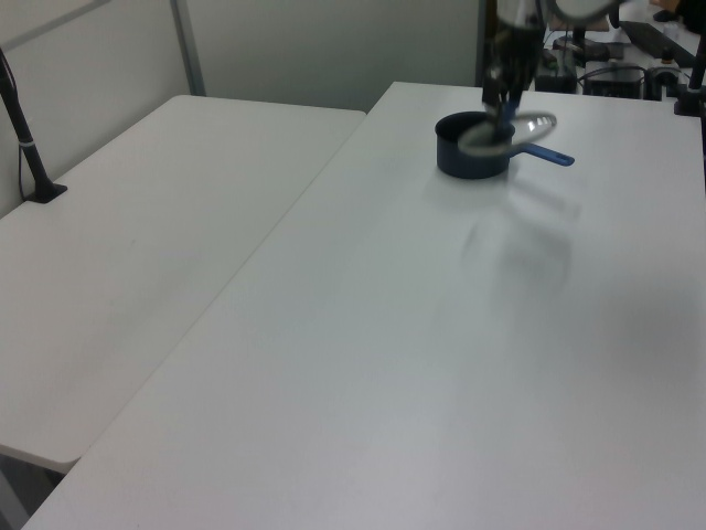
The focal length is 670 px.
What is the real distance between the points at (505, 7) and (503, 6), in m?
0.005
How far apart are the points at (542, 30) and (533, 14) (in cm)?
4.6
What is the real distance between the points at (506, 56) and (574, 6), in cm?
19.6
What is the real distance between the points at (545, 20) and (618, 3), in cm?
16.1
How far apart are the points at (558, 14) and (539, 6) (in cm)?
10.3
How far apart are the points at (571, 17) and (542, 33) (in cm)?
15.5
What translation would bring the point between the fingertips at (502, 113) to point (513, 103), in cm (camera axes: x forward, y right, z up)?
1.2, 2.2, 2.0
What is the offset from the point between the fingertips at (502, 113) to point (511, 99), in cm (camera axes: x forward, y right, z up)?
1.1, 1.8, 2.6
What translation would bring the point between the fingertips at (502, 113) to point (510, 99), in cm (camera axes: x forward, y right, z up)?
1.3, 1.7, 2.6
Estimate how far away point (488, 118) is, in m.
1.160
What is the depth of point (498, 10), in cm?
104.9
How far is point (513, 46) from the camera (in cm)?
105.9
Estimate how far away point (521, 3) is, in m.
1.004
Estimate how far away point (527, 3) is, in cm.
100.1
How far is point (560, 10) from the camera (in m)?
0.900
